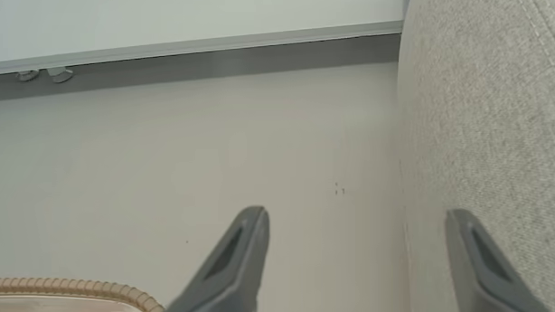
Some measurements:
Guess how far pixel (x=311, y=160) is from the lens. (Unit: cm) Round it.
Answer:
58 centimeters
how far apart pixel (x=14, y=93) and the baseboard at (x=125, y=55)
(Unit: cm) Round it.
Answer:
23 centimeters
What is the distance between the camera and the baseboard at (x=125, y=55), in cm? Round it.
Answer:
72 centimeters
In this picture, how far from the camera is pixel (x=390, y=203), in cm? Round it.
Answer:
51 centimeters
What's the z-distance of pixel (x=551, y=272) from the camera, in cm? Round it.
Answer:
12 centimeters
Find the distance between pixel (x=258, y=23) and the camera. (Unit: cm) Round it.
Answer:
67 centimeters
